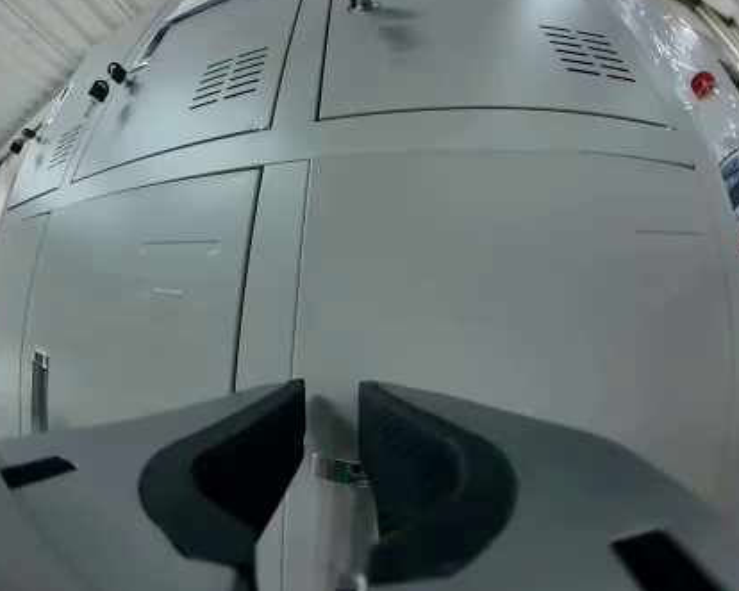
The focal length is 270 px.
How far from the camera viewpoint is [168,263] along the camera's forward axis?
0.453 feet

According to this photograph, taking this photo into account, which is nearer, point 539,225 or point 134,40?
point 539,225

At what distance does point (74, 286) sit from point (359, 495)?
257 mm

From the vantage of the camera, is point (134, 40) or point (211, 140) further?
point (134, 40)

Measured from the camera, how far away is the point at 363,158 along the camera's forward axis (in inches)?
5.29

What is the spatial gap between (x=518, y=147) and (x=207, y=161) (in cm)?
19.3

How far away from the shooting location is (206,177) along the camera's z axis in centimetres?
14.4

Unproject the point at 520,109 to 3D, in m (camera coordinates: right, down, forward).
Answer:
(0.094, -0.104, 0.129)

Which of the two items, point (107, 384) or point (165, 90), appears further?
point (165, 90)

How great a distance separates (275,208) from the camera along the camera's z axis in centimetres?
13.5

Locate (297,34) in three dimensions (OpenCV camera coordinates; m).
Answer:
(-0.053, -0.217, 0.157)

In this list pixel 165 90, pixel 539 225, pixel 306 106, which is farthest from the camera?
pixel 165 90

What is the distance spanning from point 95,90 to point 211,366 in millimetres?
325

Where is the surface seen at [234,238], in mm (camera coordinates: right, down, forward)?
(-75, -31, 135)

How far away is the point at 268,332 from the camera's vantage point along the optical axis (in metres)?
0.126

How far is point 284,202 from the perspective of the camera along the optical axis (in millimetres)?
135

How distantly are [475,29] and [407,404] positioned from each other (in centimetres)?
24.6

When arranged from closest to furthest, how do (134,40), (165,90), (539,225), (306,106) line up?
1. (539,225)
2. (306,106)
3. (165,90)
4. (134,40)

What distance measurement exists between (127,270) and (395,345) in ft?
0.592

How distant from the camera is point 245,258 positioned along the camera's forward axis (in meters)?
0.133

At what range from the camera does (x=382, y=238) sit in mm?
127

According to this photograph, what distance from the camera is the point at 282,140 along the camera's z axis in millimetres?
142

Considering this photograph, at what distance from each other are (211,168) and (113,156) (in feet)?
0.471
